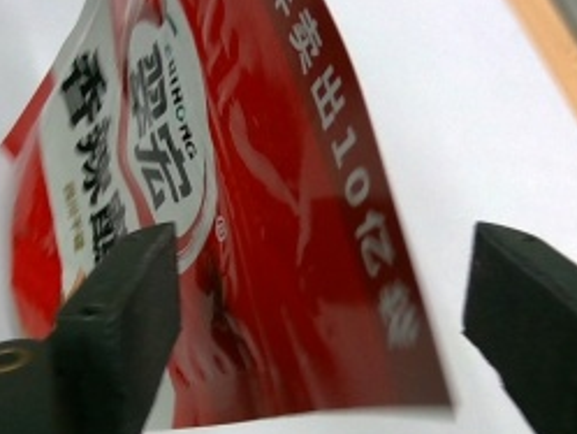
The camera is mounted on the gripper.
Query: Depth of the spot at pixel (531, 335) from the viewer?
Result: 8.0 cm
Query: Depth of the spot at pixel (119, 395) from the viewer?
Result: 6.9 cm
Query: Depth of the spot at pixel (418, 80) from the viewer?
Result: 36.8 cm
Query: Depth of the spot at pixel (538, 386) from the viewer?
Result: 7.8 cm
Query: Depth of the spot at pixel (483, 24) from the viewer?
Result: 41.5 cm
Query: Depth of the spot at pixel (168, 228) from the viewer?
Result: 9.4 cm
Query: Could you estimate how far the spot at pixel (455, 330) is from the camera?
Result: 29.8 cm
